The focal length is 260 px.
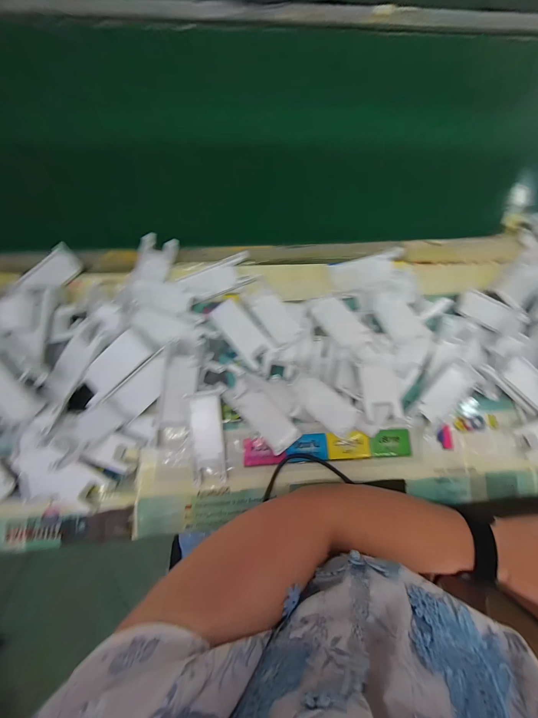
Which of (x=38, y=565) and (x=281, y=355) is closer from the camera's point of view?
(x=281, y=355)

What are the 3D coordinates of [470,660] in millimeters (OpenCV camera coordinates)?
(138, 207, 180)

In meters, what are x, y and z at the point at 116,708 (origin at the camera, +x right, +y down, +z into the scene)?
(-0.072, 0.164, 0.123)

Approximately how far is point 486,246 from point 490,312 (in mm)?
117

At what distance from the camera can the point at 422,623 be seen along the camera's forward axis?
195 millimetres

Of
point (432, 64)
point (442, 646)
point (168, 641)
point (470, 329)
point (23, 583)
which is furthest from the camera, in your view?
point (23, 583)

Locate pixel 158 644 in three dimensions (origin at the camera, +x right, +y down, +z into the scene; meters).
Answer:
(-0.063, 0.165, 0.151)

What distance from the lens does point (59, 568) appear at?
37.81 inches

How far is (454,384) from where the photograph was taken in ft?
1.085

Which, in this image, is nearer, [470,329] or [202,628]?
[202,628]

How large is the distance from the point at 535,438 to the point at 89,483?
1.758 ft

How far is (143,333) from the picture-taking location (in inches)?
12.16

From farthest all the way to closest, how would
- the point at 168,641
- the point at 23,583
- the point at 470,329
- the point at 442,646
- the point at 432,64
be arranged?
the point at 23,583, the point at 432,64, the point at 470,329, the point at 442,646, the point at 168,641

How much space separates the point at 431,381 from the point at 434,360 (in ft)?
0.089

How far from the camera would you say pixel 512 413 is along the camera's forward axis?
339 mm

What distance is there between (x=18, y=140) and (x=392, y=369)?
28.75 inches

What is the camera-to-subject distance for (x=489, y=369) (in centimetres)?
31.6

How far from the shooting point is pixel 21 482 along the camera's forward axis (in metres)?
0.292

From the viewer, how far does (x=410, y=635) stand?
0.186 meters

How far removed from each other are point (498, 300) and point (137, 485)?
1.667ft

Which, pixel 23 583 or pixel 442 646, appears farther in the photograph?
pixel 23 583

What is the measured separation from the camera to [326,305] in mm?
338

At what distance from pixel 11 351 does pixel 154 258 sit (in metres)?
0.189
